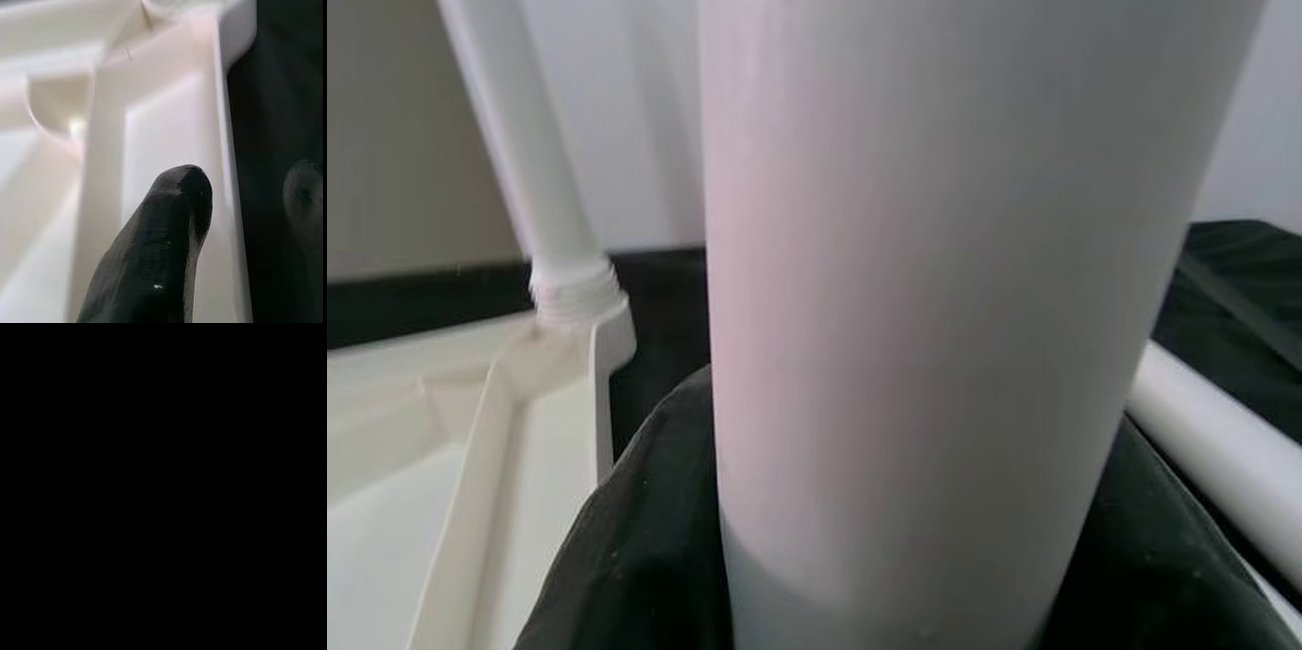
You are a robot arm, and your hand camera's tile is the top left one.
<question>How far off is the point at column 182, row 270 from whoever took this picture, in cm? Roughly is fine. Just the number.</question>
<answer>6</answer>
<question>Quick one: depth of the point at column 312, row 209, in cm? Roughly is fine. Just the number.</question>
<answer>8</answer>
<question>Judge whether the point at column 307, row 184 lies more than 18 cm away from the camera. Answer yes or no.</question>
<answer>No.</answer>
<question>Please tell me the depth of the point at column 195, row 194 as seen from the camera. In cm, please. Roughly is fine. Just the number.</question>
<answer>8</answer>
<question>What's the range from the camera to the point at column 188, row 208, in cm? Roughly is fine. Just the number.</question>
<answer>8</answer>
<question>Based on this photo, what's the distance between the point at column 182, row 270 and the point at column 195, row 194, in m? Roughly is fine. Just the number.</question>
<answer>0.02</answer>
